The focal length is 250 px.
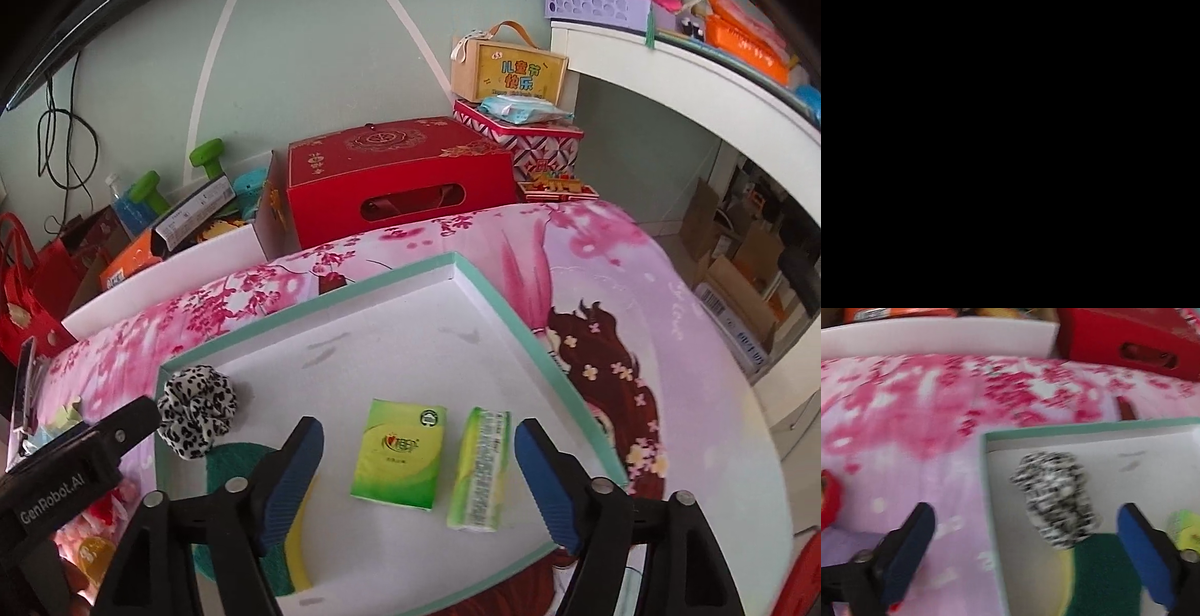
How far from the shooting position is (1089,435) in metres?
0.230

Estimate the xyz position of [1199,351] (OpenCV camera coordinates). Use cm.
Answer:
(39.2, -22.1, 35.8)

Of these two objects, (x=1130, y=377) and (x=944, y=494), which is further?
(x=1130, y=377)

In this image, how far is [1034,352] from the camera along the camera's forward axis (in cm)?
31.0

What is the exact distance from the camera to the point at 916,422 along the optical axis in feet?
0.754

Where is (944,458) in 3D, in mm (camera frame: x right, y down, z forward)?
(-60, -3, 218)

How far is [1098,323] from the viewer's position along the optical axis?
0.322 metres

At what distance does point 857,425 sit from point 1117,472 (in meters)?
0.270

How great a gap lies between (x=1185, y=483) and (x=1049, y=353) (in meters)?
0.248

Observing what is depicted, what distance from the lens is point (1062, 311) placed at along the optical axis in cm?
35.7

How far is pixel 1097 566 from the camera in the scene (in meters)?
0.157

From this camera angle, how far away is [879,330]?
10.11 inches

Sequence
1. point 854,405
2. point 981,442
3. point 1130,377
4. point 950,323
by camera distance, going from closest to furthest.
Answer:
point 981,442
point 854,405
point 950,323
point 1130,377

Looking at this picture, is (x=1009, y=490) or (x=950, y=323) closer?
(x=1009, y=490)

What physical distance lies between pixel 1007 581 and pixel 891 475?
5.22 inches

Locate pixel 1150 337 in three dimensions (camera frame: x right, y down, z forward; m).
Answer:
(0.247, -0.216, 0.340)

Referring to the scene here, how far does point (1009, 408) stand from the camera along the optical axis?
250 millimetres

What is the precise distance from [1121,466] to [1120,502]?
40 millimetres

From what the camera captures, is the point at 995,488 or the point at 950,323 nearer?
the point at 995,488

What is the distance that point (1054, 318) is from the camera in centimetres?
29.2

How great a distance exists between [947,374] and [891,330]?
0.109m

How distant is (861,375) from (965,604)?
274mm

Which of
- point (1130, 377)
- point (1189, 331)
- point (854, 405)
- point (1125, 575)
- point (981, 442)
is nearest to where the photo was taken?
point (1125, 575)
